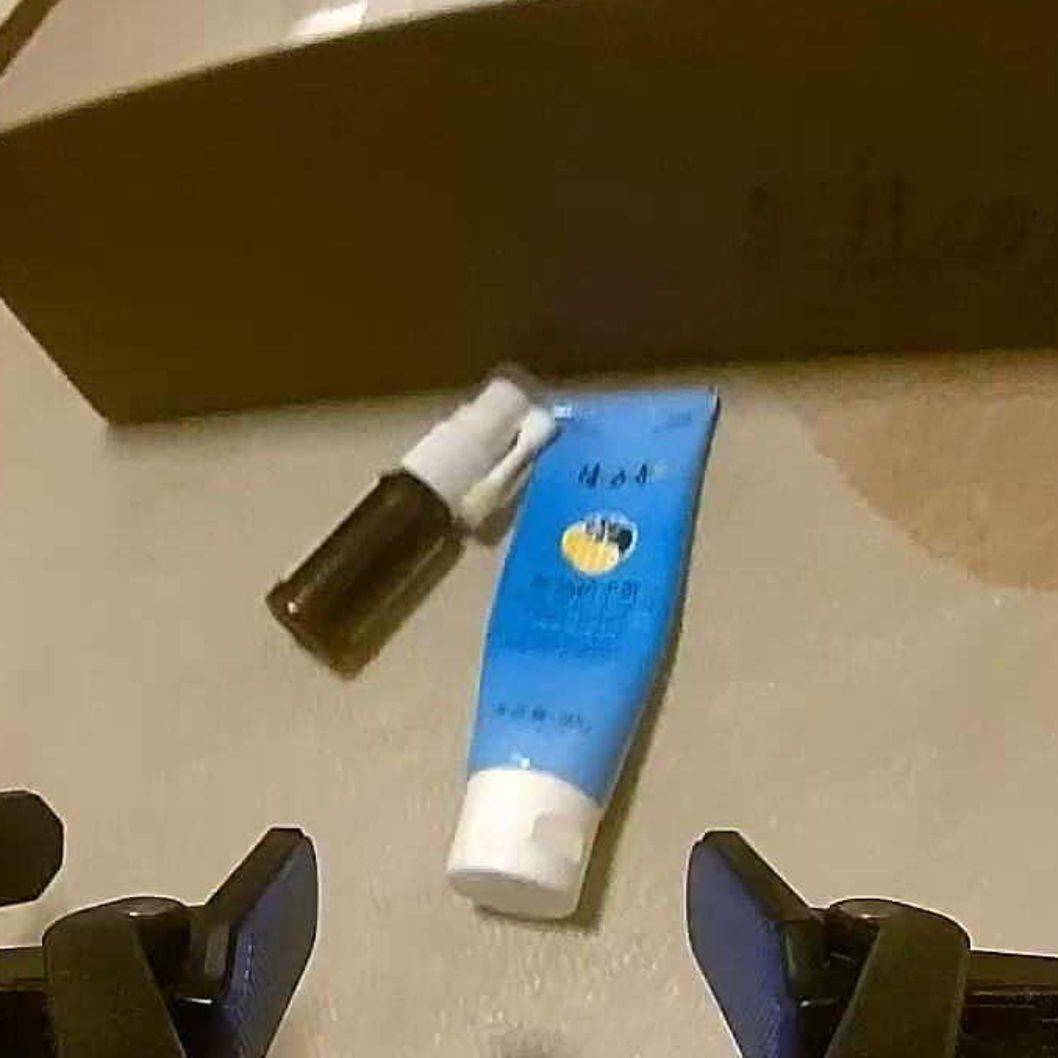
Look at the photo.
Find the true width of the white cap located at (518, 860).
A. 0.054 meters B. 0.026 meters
B
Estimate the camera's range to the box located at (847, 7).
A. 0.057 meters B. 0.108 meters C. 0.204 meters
C
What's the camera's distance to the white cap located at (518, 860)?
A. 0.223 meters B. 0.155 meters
A
